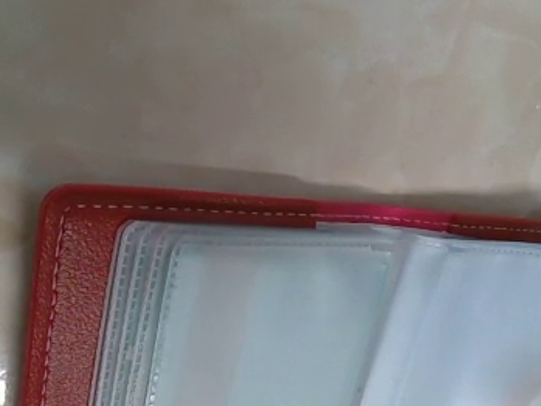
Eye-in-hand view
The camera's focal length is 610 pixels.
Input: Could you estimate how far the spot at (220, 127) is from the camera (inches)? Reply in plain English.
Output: Roughly 4.7 inches from the viewpoint.
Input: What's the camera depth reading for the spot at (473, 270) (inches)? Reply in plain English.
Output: Maybe 5.9 inches.
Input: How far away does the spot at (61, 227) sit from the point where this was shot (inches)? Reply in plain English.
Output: 3.9 inches.
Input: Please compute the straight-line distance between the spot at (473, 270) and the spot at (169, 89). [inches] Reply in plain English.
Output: Best guess: 3.4 inches.
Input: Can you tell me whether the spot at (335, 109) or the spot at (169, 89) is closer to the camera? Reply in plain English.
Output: The spot at (169, 89) is closer.
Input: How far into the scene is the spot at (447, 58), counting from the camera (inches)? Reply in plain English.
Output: That's 5.7 inches.
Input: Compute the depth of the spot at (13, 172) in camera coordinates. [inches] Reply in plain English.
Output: About 3.9 inches.
